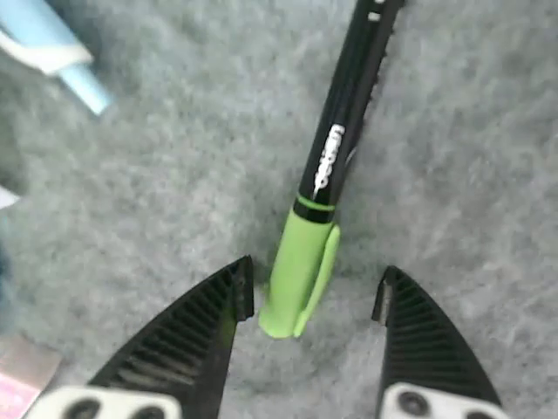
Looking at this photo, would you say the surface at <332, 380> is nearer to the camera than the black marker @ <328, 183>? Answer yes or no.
No
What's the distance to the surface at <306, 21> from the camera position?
Maybe 9.2 centimeters.
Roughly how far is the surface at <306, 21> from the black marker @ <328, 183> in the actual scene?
Straight line: 3.9 centimeters.
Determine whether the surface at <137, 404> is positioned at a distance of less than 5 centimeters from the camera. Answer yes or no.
No
